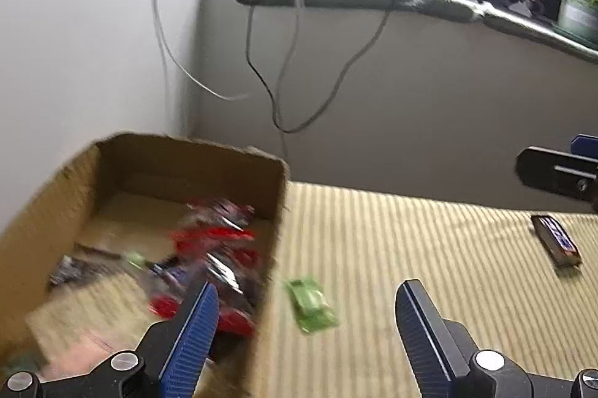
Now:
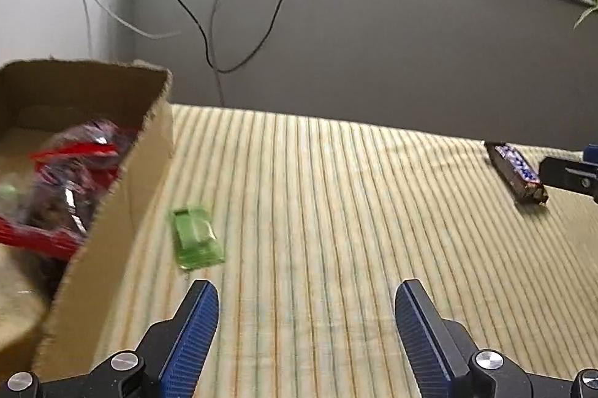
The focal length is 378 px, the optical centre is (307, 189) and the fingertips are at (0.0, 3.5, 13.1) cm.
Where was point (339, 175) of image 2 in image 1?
[418, 249]
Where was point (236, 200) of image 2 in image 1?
[340, 273]
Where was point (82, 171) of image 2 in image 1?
[232, 255]
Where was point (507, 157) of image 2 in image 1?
[549, 228]
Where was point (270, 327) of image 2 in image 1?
[375, 375]
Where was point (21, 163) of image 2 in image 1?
[138, 230]
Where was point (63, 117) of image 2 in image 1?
[172, 188]
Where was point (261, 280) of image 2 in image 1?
[366, 340]
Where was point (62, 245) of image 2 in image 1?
[235, 323]
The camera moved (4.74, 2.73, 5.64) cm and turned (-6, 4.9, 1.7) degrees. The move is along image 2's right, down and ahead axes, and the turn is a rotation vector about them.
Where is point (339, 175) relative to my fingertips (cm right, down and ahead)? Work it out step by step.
Same point in image 1: (418, 249)
Lens distortion: too large to triangulate
Estimated depth ≈ 27.7 cm
Right of the camera = (x - centre x) × depth / focal length = (339 - 307) × 27.7 / 378 = 2.3 cm
Down from the camera = (y - centre y) × depth / focal length = (175 - 189) × 27.7 / 378 = -1.0 cm
Offset = (right, down, depth) - fingertips = (2.3, -1.0, 27.7) - (0.0, 3.5, 13.1) = (2.3, -4.5, 14.6) cm
Would closing now pinch that exact spot? no
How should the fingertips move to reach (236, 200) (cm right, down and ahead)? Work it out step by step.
Same point in image 1: (340, 273)
Lens distortion: small
Without the rotation = (340, 273) rotated by (6, -4.9, -1.7) degrees = (309, 231)
Parallax in x = 309 - 236 = 73 px
Pixels from centre = 309 - 307 = 2 px
Depth = (focal length × move right - pixels from centre × move ahead) / parallax = (378 × 4.74 - 2 × 5.64) / 73 = (1791.72 - 11.28) / 73 = 1780.44 / 73 = 24.4 cm
Right of the camera = (x - centre x) × depth / focal length = (236 - 307) × 24.4 / 378 = -4.6 cm
Down from the camera = (y - centre y) × depth / focal length = (200 - 189) × 24.4 / 378 = 0.7 cm
Offset = (right, down, depth) - fingertips = (-4.6, 0.7, 24.4) - (0.0, 3.5, 13.1) = (-4.6, -2.8, 11.3) cm
Would closing now pinch that exact spot? no
